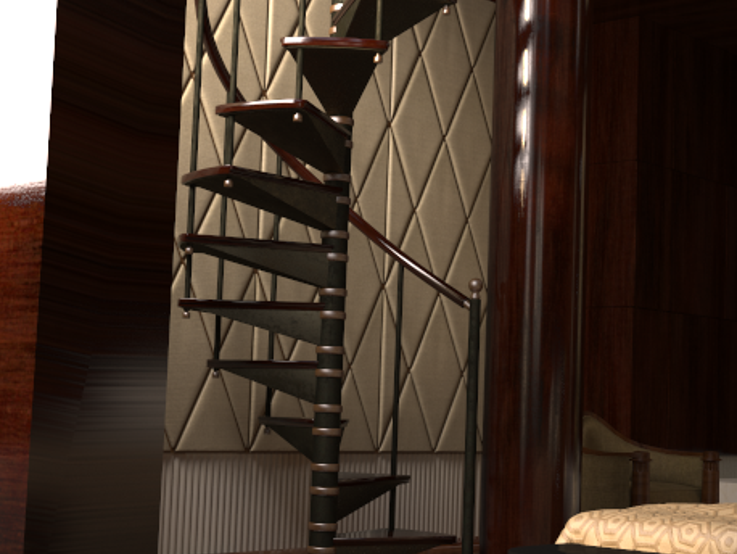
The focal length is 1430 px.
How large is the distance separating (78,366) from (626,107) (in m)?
3.70

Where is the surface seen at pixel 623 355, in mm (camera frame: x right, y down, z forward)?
(1046, 320, 5816)

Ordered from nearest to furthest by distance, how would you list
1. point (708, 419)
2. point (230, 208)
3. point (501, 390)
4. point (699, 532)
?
1. point (699, 532)
2. point (501, 390)
3. point (230, 208)
4. point (708, 419)

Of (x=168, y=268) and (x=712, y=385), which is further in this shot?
(x=712, y=385)

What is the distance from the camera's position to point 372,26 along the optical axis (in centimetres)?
400

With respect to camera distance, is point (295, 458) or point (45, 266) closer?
point (45, 266)

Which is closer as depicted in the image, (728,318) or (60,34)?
(60,34)

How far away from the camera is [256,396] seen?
15.2ft

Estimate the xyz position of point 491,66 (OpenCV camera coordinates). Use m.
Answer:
(0.48, -0.83, 5.59)

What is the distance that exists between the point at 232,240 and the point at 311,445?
64 centimetres

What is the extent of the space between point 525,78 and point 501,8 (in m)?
0.26

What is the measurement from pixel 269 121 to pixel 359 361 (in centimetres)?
135

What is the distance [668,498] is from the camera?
494cm

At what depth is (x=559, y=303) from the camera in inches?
169

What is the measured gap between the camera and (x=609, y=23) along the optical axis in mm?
6019

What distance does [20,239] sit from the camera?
8.91 feet

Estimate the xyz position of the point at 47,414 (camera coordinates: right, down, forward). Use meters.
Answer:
(-0.59, 0.25, 2.66)

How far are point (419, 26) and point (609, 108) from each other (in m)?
1.10

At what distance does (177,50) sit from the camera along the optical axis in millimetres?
2908

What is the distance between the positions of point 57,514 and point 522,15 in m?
2.37

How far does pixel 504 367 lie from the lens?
4304 mm

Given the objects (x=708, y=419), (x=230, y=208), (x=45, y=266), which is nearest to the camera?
(x=45, y=266)

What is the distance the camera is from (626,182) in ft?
19.3
